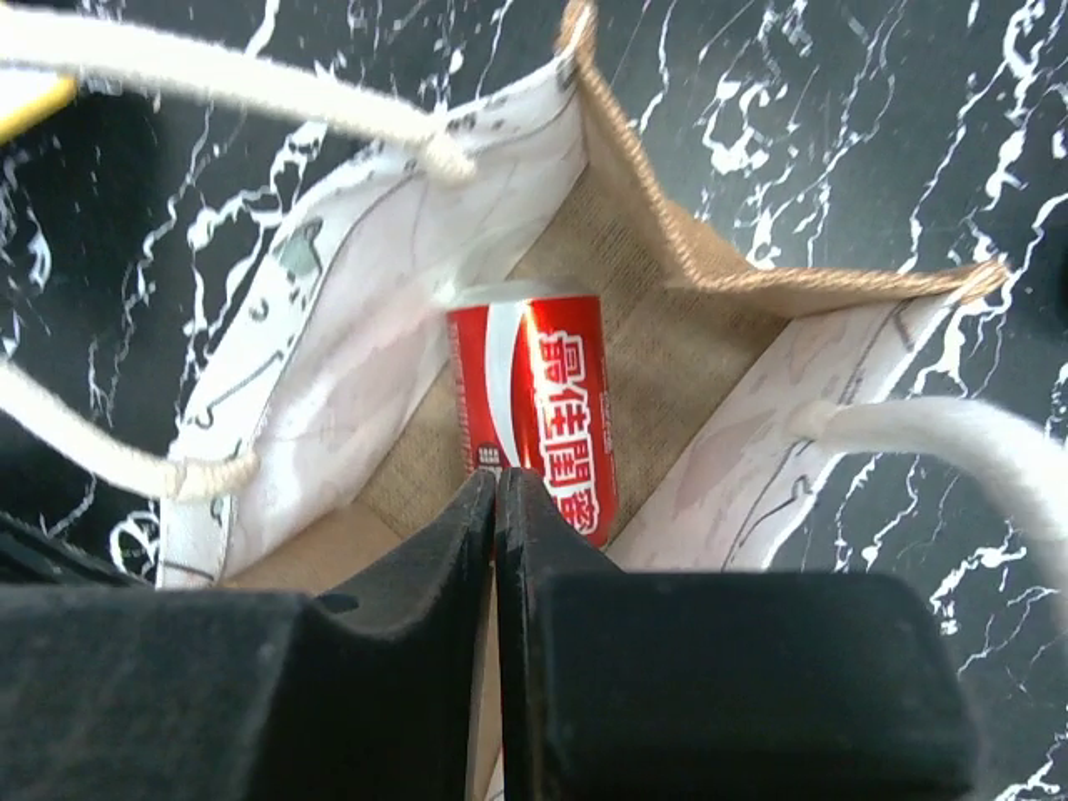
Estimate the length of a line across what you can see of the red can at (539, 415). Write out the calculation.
Actual size ≈ 5.9 cm
Edges: (461, 422), (608, 409)
Size in pixels = √((608 − 461)² + (422 − 409)²) = 148 px
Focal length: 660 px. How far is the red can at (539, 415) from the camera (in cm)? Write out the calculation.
Distance = focal length × actual size / size in pixels = 660 × 5.9 / 148 = 26.3 cm
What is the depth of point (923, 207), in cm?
29.3
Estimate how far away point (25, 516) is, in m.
0.346
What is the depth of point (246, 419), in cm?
19.0
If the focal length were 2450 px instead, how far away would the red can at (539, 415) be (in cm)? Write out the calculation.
Distance = focal length × actual size / size in pixels = 2450 × 5.9 / 148 = 97.7 cm
